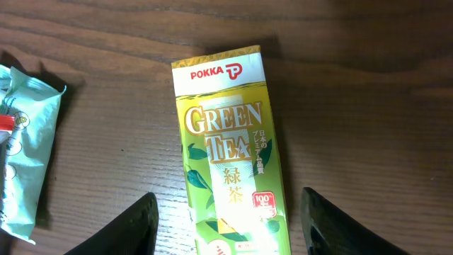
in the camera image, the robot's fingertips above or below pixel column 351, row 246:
above
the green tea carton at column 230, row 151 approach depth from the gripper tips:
4.1 centimeters
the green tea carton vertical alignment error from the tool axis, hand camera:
0.4 centimeters up
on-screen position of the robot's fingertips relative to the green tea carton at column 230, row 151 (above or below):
below
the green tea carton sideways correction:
0.3 centimeters right
